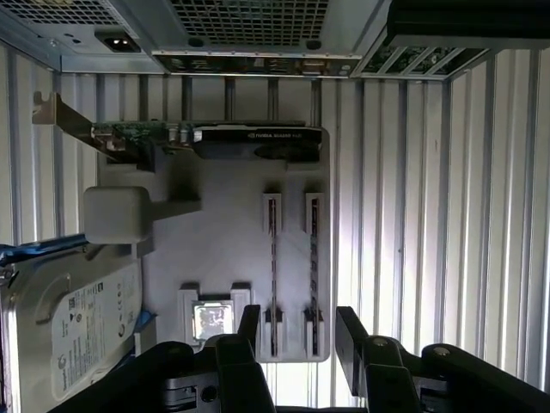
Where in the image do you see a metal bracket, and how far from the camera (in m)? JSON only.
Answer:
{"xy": [72, 121], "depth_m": 0.200}

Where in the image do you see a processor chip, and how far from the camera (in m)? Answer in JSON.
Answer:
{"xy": [210, 321], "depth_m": 0.300}

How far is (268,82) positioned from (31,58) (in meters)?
0.191

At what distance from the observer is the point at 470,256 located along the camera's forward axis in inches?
12.44

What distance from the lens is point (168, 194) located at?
30.4cm

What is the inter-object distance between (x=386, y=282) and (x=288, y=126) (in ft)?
0.584

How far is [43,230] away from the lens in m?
0.313

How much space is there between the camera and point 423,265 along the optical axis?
31.6 centimetres

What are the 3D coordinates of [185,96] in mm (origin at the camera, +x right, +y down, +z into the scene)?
(-82, -103, 307)

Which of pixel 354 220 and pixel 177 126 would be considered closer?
pixel 177 126

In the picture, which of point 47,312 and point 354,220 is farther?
point 354,220

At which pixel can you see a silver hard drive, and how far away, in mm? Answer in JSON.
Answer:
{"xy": [69, 331], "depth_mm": 203}

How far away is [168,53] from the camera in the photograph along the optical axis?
0.820ft

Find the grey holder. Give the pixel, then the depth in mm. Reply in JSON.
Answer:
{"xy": [224, 231], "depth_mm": 306}

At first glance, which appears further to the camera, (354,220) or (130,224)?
(354,220)

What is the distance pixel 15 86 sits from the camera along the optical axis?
0.305m

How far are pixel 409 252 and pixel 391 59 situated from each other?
168mm

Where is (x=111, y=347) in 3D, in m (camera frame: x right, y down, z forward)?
(-0.122, 0.102, 0.250)

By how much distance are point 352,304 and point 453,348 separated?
21.4cm

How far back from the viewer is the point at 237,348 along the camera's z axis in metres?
0.104

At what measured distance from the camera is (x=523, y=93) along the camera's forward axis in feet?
1.005
